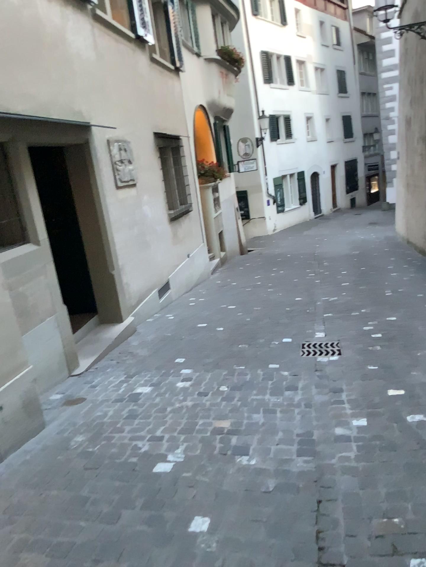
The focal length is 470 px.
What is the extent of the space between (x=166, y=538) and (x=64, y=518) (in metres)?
0.51

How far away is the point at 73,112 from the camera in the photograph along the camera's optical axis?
486 cm

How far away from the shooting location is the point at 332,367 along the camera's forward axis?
3865mm

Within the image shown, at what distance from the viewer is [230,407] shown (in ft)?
10.7

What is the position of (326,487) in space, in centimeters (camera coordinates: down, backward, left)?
(100, -225, -55)

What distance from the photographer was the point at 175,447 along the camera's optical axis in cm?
274

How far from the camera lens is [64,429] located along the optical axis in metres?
3.10

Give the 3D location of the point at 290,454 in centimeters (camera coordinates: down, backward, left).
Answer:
(97, -258, -43)

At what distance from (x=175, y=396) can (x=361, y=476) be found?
1606mm

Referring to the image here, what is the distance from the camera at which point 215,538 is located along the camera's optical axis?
1945mm

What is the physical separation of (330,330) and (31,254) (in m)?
3.01

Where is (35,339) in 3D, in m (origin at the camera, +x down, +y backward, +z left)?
(0.51, -3.87, 1.45)

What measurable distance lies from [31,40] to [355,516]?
4.52 m

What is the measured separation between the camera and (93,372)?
14.3 feet

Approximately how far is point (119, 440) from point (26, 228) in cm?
207

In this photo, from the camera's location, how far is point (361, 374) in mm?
3639

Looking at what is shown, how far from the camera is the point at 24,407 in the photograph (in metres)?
3.00

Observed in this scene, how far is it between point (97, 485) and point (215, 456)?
0.64 metres
